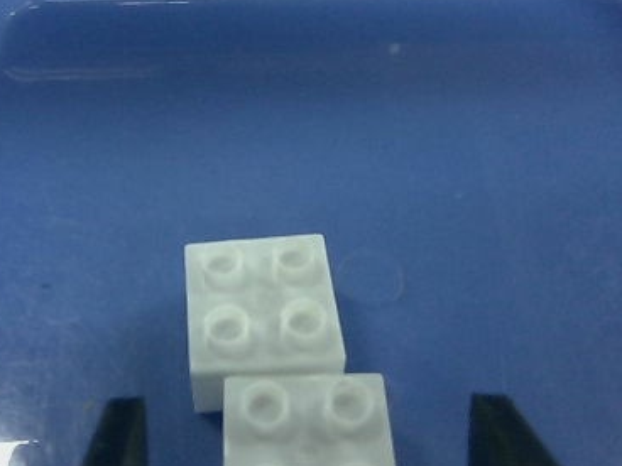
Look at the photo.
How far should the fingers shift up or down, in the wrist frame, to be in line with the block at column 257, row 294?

Viewed through the wrist-mounted camera, the block at column 257, row 294 is displaced vertically from the gripper's boresight by 0.026 metres up.

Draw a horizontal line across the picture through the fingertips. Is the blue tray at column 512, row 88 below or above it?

In the picture, the blue tray at column 512, row 88 is above the fingertips.

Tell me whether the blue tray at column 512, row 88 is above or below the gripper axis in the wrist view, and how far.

To line the gripper up with the blue tray at column 512, row 88 in its own frame, it must move 0.068 metres up.

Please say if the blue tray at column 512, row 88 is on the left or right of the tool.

In the photo, the blue tray at column 512, row 88 is found to the right of the gripper.

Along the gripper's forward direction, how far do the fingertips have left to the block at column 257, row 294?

Only counting the approach direction, the block at column 257, row 294 is forward of the fingertip plane by 0.011 metres.

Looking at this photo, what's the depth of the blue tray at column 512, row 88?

The blue tray at column 512, row 88 is at a depth of 0.240 metres.

